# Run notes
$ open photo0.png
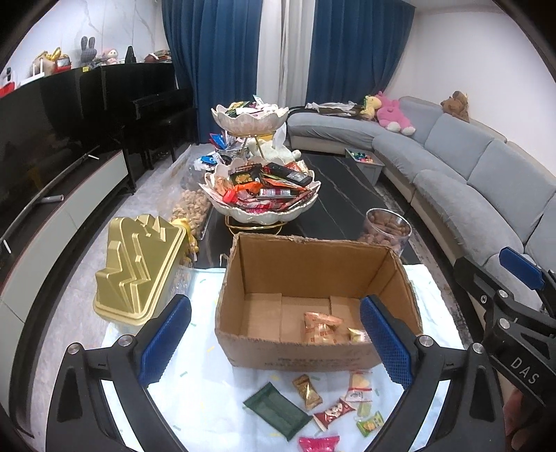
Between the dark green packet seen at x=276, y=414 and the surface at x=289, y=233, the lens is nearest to the dark green packet seen at x=276, y=414.
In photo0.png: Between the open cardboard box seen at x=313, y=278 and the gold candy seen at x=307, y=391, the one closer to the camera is the gold candy.
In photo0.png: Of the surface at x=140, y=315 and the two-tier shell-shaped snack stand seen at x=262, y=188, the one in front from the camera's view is the surface at x=140, y=315.
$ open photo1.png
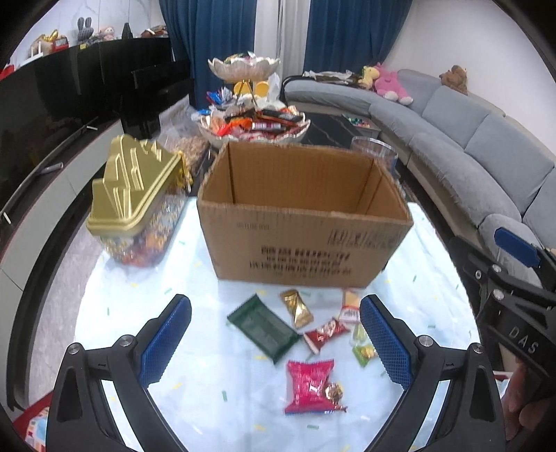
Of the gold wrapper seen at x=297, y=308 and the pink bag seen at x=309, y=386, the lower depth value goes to the pink bag.
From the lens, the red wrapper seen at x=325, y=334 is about 247 millimeters away.
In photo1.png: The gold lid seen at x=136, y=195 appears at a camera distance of 259 millimeters.
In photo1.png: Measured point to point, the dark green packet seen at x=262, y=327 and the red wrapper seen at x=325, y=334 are 81 millimeters apart.
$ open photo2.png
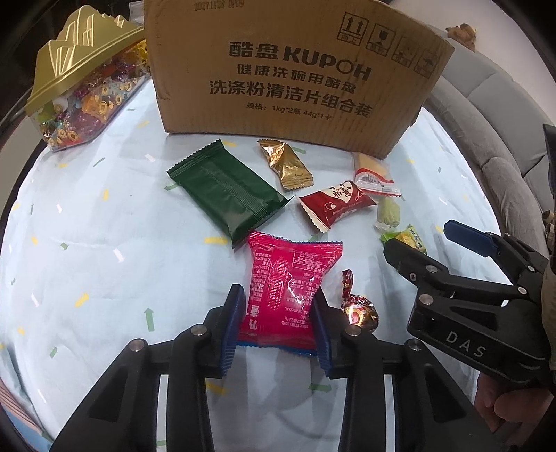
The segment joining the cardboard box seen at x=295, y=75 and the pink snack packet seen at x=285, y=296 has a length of 151 millimeters.
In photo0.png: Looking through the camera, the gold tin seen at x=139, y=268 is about 260 millimeters away.
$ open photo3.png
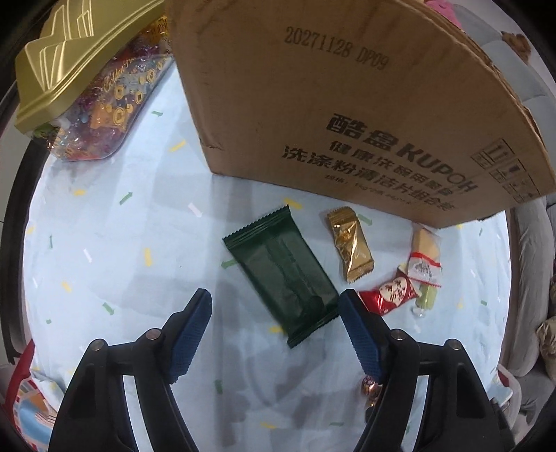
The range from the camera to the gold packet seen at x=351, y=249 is 156 millimeters.
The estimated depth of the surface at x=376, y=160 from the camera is 100 millimeters.
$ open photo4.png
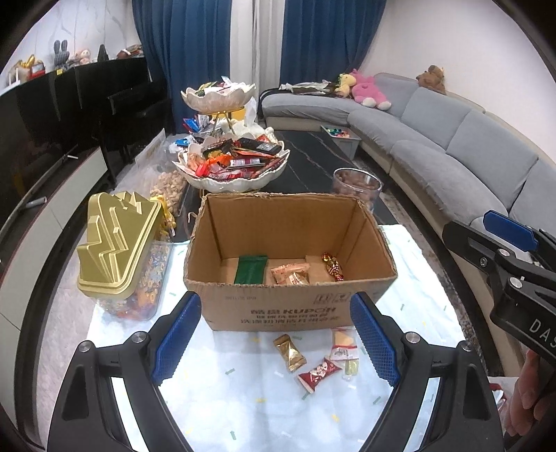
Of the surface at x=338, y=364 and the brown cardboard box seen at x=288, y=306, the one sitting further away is the surface at x=338, y=364.
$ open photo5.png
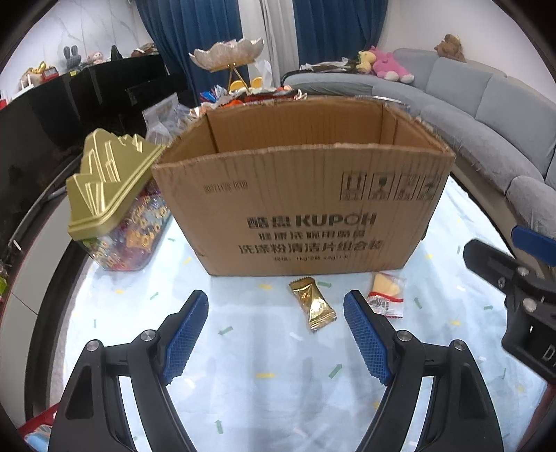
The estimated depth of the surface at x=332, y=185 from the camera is 138 millimeters.
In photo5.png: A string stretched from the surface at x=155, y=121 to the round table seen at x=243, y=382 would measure 515 millimeters.
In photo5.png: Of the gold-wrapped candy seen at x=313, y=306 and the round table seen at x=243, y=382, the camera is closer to the round table.
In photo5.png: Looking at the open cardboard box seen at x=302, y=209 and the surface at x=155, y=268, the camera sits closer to the open cardboard box seen at x=302, y=209.
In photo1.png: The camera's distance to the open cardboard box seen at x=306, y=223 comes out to 205 millimeters.
